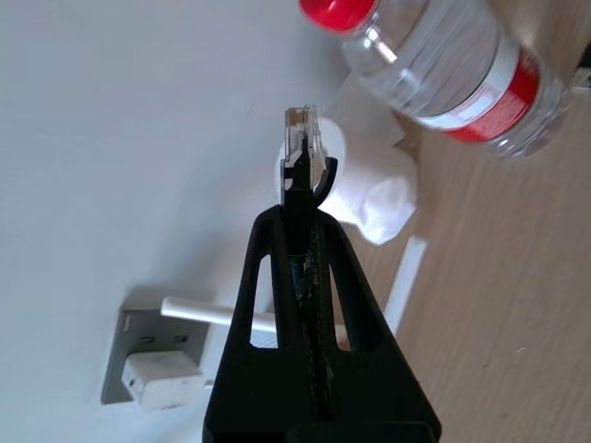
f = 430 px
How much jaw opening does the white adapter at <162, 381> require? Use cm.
Best guess: 5.2 centimeters.
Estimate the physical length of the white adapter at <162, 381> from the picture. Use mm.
around 75 millimeters
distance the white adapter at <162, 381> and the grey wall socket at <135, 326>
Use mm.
Looks like 57 millimeters.
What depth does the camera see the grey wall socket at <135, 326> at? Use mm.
I'd say 384 millimeters.
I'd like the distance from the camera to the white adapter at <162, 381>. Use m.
Close to 0.361 meters.
